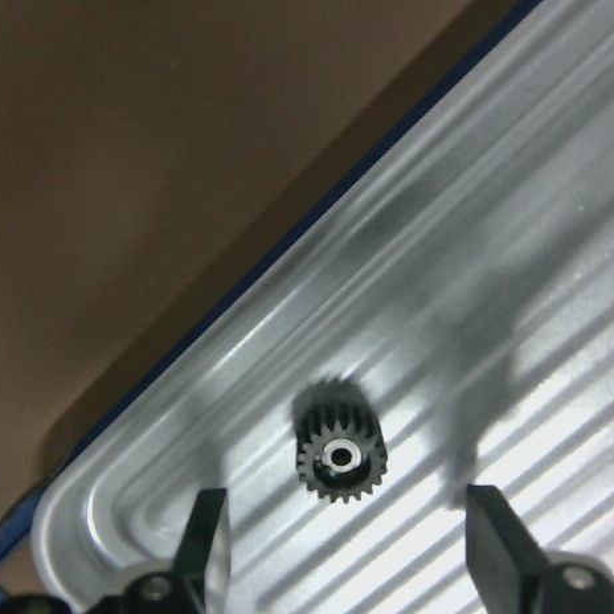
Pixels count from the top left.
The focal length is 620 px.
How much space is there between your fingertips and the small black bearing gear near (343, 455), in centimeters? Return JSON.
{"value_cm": 2.2}
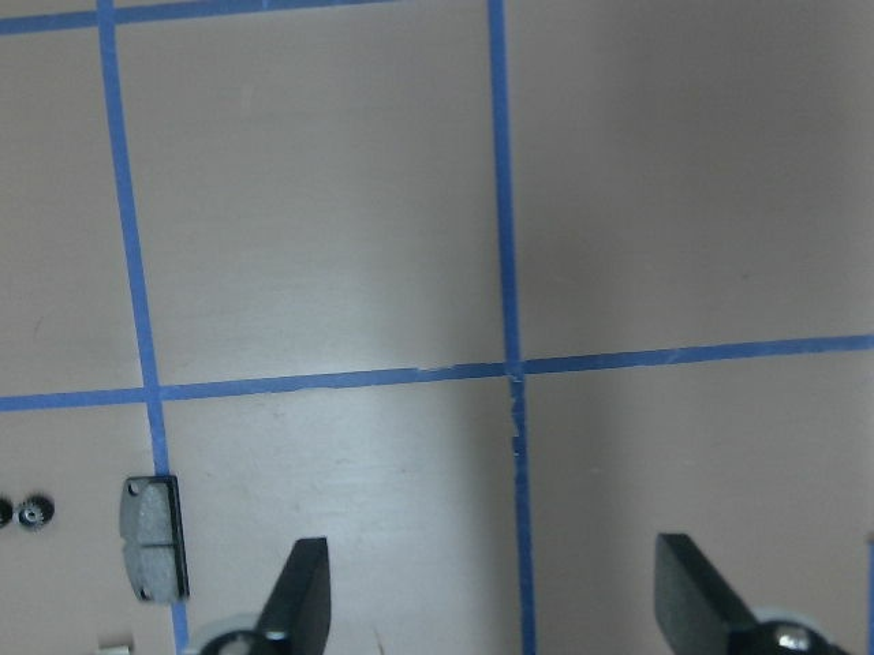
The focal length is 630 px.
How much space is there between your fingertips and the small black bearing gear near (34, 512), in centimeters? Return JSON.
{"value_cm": 39.0}
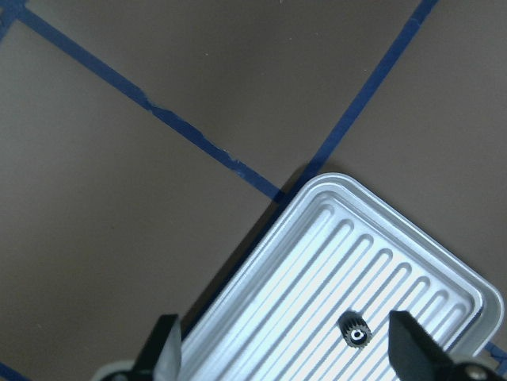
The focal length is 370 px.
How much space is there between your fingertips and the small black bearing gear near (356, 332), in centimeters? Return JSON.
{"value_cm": 16.5}
